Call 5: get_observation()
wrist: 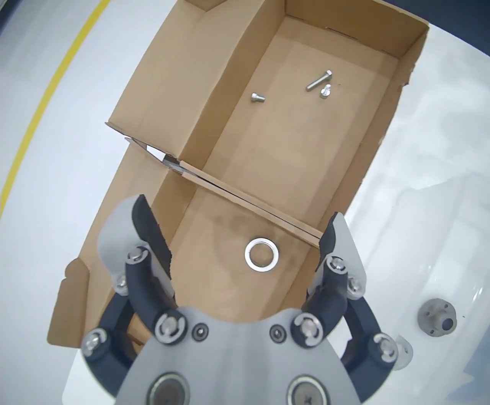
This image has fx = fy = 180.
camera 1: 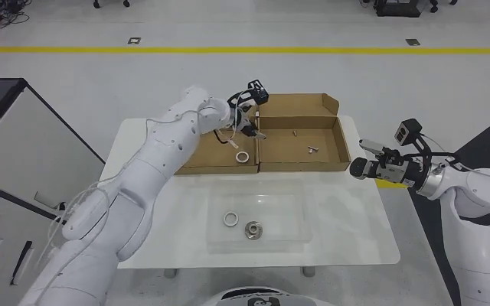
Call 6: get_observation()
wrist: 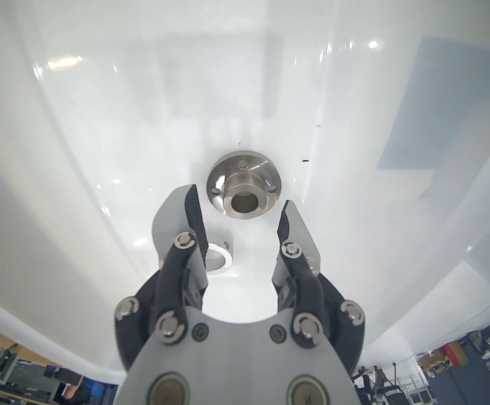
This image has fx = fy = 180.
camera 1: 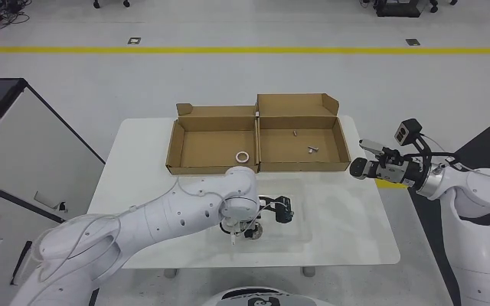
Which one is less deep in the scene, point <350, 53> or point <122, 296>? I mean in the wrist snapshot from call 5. point <122, 296>
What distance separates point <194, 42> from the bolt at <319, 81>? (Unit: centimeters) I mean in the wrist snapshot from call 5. 24.9
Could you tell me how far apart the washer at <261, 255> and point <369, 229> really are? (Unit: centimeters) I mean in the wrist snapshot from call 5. 16.3
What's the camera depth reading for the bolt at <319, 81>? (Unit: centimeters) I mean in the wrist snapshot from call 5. 27.4
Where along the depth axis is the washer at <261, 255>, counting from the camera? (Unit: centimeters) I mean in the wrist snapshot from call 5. 27.9
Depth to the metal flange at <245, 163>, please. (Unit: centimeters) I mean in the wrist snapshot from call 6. 12.3
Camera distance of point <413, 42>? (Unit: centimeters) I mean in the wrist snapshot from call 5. 22.6
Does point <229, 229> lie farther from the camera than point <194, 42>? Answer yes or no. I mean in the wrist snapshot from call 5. no
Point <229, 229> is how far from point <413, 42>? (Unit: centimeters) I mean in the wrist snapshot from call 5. 38.4
